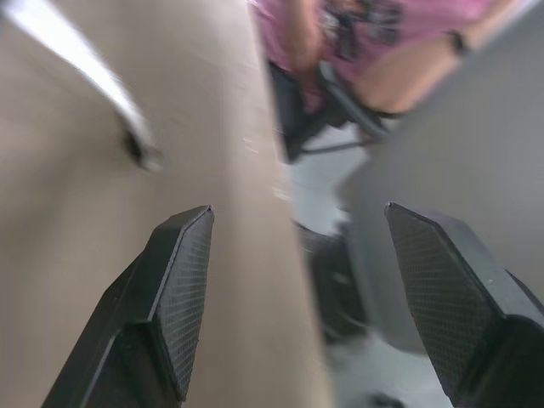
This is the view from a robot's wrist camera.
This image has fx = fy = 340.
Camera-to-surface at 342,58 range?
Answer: 31 in.
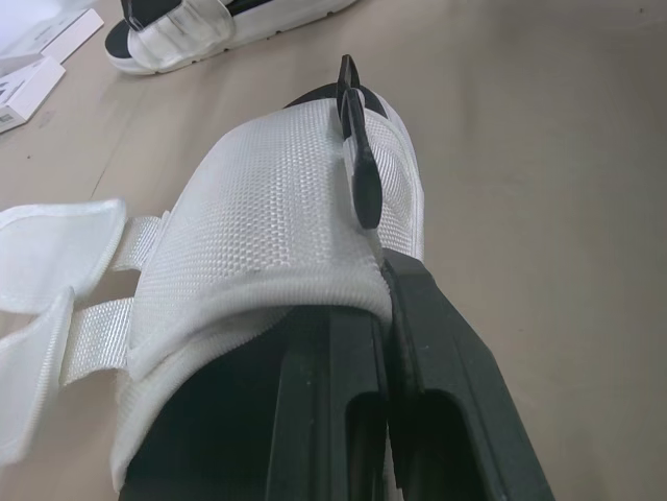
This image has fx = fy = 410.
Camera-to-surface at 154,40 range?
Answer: 13 in.
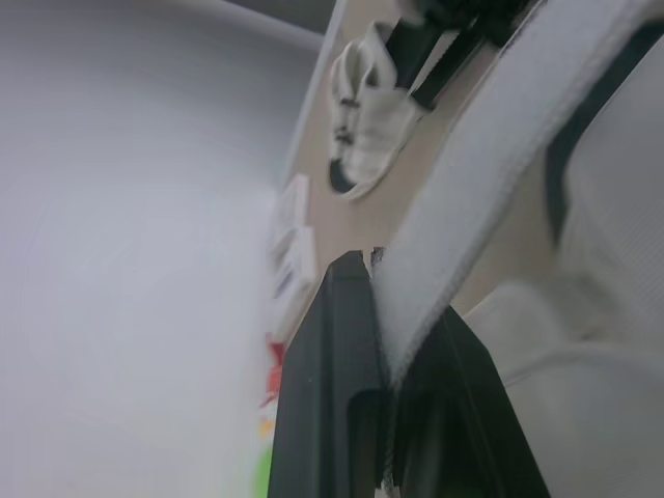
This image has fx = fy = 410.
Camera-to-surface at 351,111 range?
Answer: 14 in.
